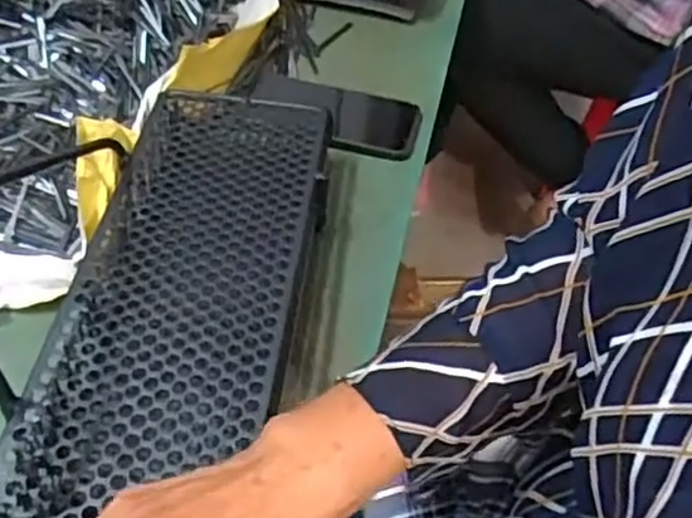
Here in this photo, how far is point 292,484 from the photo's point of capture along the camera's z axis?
32.1 cm

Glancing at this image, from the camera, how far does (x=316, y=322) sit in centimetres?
56.1

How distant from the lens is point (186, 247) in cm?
50.5

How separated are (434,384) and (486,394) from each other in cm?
2.5

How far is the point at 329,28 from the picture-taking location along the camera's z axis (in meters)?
0.81

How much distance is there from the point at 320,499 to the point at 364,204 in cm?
35.4

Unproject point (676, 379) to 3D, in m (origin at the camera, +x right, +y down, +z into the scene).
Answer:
(0.121, 0.043, 0.295)

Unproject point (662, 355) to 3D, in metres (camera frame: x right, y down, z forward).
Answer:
(0.120, 0.036, 0.303)

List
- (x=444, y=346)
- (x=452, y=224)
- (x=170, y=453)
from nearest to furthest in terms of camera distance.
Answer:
(x=444, y=346) < (x=170, y=453) < (x=452, y=224)

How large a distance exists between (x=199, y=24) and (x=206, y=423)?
474 mm

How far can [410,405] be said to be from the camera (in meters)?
0.35

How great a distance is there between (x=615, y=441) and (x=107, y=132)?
0.42m

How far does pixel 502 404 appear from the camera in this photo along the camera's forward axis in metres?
0.37

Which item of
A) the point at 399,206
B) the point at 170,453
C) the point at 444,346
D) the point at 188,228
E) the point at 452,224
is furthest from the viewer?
the point at 452,224

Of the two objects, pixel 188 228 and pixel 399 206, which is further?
pixel 399 206

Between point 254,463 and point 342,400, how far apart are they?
4.8 cm

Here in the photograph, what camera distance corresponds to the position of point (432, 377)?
14.17 inches

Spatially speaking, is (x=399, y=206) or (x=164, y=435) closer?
(x=164, y=435)

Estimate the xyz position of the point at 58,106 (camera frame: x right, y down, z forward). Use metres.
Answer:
(-0.271, -0.144, 0.681)

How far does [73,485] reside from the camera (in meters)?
0.40

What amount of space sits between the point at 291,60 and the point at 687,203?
0.54 meters

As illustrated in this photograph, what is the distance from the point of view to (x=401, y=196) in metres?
0.66

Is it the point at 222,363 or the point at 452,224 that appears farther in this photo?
the point at 452,224
